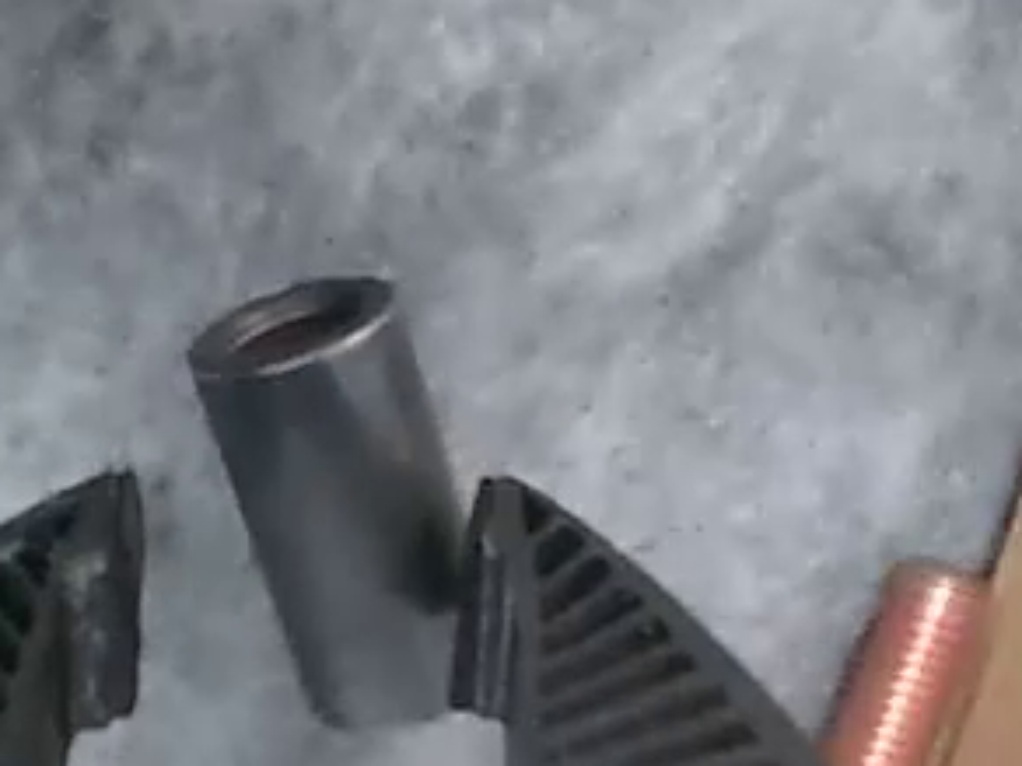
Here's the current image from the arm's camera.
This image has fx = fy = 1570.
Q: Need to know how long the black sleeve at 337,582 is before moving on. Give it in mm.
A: 36 millimeters
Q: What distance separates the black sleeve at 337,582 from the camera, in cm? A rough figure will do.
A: 12 centimeters
